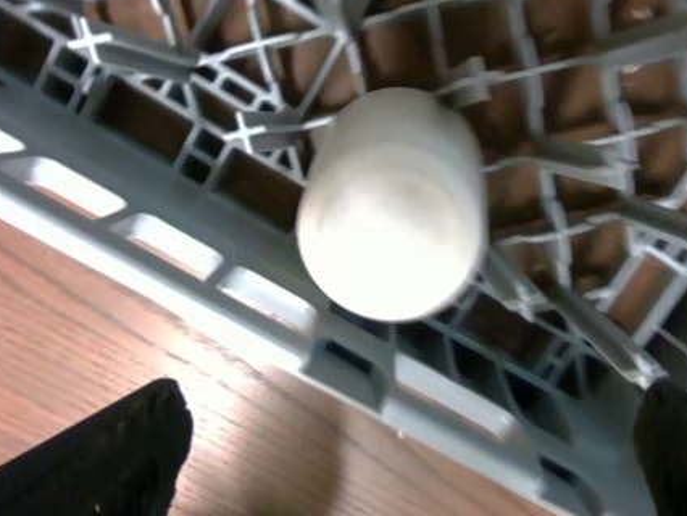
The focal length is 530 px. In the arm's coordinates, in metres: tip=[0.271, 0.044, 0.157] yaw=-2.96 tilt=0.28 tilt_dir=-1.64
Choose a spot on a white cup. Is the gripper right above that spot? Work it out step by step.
White cup: at (392, 215)
Where the gripper would land: (386, 294)
Gap right in the picture ≈ 0.002 m
Gap up in the picture ≈ 0.025 m
Picture right, in the arm's axes = (cos(yaw), sin(yaw)) = (cos(-2.96), sin(-2.96)) = (-0.984, -0.181)
Picture up, in the arm's axes = (-sin(yaw), cos(yaw)) = (0.181, -0.984)
Move = gap right × picture right + gap up × picture up = 0.002 × (-0.984, -0.181) + 0.025 × (0.181, -0.984) = (0.003, -0.025) m
Goal = tip + move = (0.271, 0.044) + (0.003, -0.025) = (0.274, 0.019) m
Length of the move = √(0.003² + (-0.025)²) = 0.025 m
Lined up (within 0.02 m)? 0.025 ≥ 0.02, so no
